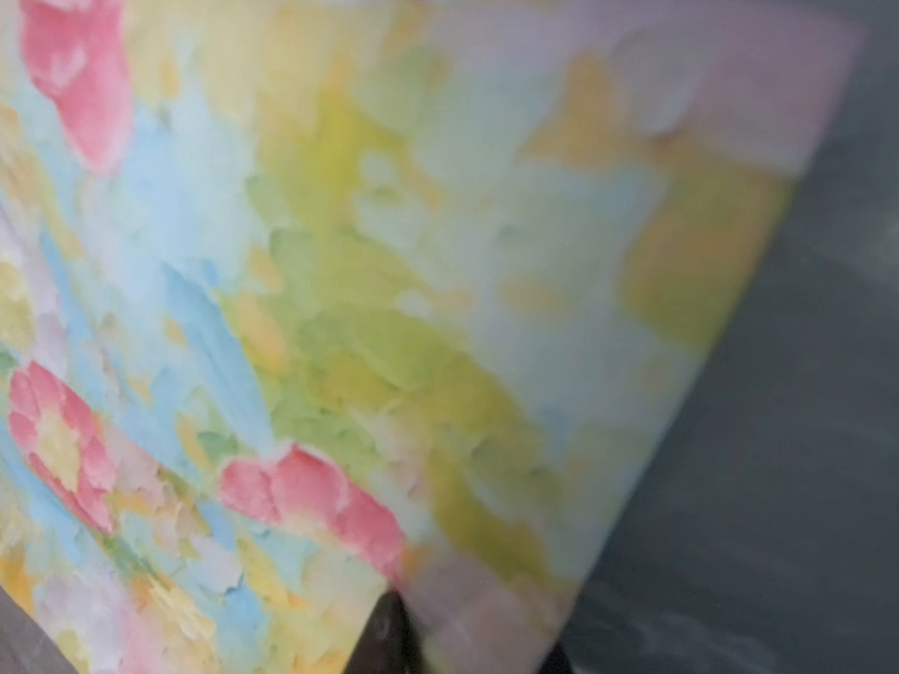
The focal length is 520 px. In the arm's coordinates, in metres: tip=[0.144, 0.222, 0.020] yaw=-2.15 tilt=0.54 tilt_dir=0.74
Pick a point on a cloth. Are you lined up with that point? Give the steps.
Cloth: at (286, 202)
Where the gripper would land: (451, 619)
Gap right in the image ≈ -0.015 m
Gap up in the image ≈ 0.070 m
Image right, in the arm's axes = (cos(yaw), sin(yaw)) = (cos(-2.15), sin(-2.15)) = (-0.547, -0.837)
Image up, in the arm's axes = (-sin(yaw), cos(yaw)) = (0.837, -0.547)
Move = gap right × image right + gap up × image up = -0.015 × (-0.547, -0.837) + 0.070 × (0.837, -0.547) = (0.067, -0.026) m
Goal = tip + move = (0.144, 0.222) + (0.067, -0.026) = (0.211, 0.196) m
Distance to move = √(0.067² + (-0.026)²) = 0.072 m
Lined up (within 0.02 m)? 0.072 ≥ 0.02, so no
